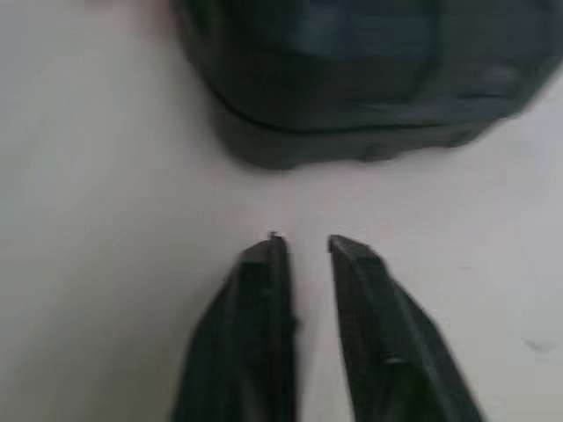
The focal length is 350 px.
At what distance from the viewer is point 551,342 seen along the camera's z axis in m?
0.12

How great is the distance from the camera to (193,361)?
60 mm

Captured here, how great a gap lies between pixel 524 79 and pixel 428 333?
0.293 ft

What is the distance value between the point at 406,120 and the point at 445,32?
0.03 metres

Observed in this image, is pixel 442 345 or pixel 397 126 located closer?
pixel 442 345

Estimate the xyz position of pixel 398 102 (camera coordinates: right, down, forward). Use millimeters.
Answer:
(34, -31, 101)

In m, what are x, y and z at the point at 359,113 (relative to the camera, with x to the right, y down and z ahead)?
(0.023, -0.028, 0.102)

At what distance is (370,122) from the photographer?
4.24 inches

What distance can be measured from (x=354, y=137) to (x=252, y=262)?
0.194ft

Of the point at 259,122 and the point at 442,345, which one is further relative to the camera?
the point at 259,122

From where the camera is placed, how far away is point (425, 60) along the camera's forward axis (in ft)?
0.31

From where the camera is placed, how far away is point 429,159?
0.15 m

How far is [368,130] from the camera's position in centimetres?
11.1

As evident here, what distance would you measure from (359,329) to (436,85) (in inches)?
2.81

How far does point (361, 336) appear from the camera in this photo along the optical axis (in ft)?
0.23

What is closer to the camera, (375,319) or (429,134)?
(375,319)

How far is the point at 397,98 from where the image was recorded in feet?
0.33
